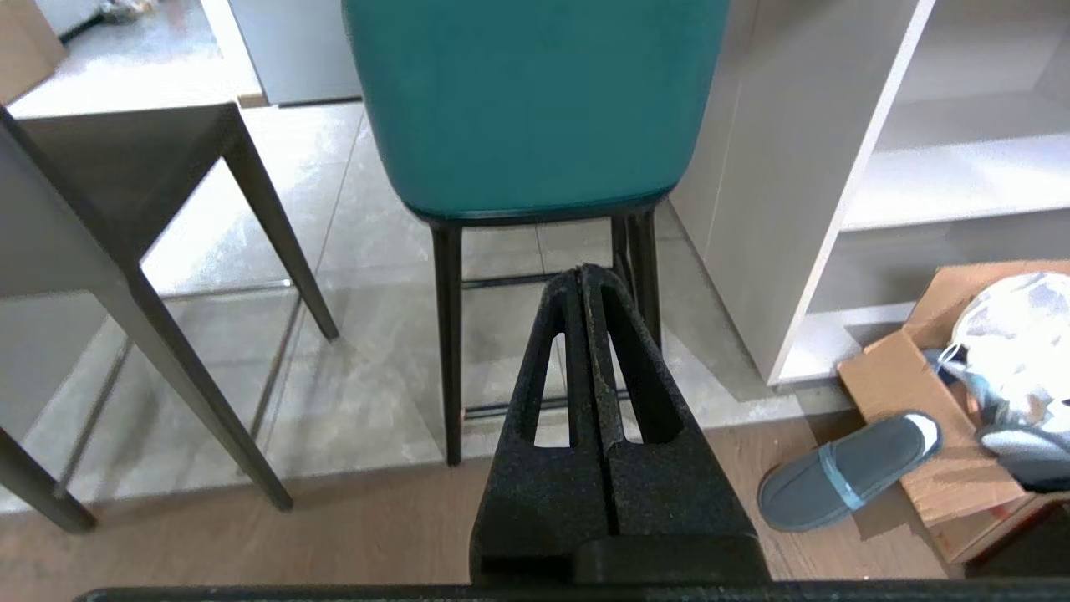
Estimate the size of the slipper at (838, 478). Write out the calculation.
True span: about 29.1 cm
Edges: (762, 515), (939, 430)
Span in pixels = sqrt((939 - 762)^2 + (515 - 430)^2) = 196 px
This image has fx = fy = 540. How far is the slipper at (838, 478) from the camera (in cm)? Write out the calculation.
Depth = focal length * true span / span in pixels = 540 * 29.1 / 196 = 80.2 cm
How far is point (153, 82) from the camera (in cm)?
244.7
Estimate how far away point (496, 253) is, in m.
1.46
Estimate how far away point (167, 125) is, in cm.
78.3
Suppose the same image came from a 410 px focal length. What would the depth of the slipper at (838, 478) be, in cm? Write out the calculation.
Depth = focal length * true span / span in pixels = 410 * 29.1 / 196 = 60.9 cm
